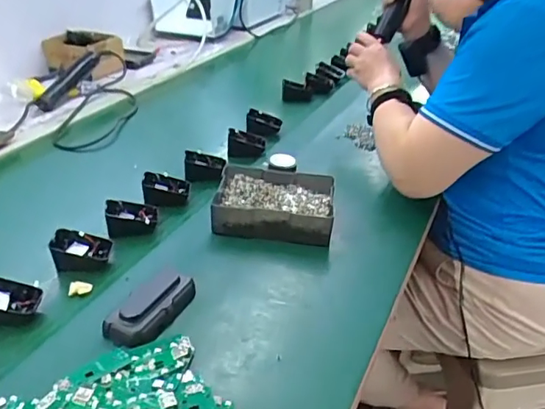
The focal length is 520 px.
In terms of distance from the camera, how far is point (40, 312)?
0.570 metres

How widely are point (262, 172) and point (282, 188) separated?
4.2 centimetres

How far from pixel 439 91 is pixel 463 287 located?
0.297m

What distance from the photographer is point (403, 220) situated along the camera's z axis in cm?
74.6

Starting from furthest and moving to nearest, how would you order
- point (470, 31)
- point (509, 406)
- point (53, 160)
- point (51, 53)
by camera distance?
point (51, 53) > point (53, 160) > point (509, 406) > point (470, 31)

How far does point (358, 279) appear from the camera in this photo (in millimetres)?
628

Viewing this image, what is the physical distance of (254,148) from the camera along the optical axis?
35.48 inches

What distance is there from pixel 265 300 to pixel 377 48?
55.7 centimetres

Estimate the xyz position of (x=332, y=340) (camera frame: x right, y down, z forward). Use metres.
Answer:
(0.062, 0.140, 0.536)

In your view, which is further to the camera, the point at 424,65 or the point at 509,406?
the point at 424,65

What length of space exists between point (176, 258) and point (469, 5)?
85.4 cm

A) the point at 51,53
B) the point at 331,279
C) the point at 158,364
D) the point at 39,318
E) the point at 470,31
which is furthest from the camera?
the point at 51,53

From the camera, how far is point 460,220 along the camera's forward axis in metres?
0.780

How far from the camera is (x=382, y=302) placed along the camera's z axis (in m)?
0.576

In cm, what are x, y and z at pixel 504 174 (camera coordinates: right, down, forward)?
(32.2, -4.1, 72.2)

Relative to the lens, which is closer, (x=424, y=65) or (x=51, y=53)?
(x=424, y=65)

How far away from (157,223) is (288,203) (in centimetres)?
18.0

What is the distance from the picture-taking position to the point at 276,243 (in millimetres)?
681

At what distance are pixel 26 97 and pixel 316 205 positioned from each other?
71.0 centimetres

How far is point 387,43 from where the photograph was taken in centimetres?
96.5

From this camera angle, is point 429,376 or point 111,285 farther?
point 429,376

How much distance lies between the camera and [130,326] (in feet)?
1.687

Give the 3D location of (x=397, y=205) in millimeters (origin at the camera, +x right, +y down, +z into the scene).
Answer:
(185, 2, 771)
